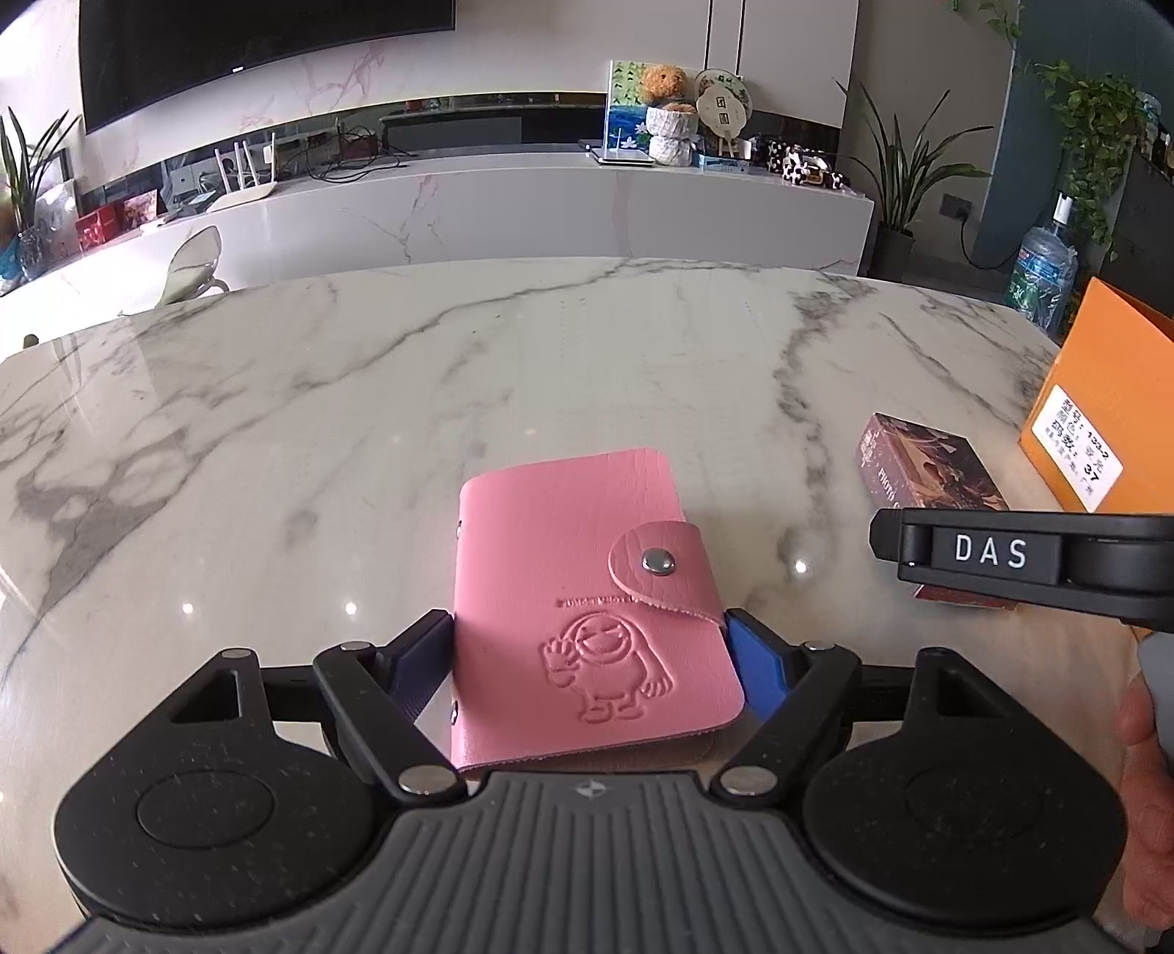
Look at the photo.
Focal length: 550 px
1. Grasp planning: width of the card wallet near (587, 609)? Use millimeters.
68 mm
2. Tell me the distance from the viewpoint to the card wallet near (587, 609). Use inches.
5.3 in
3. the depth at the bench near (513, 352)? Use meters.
0.284 m
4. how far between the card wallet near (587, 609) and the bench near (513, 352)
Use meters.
0.186 m
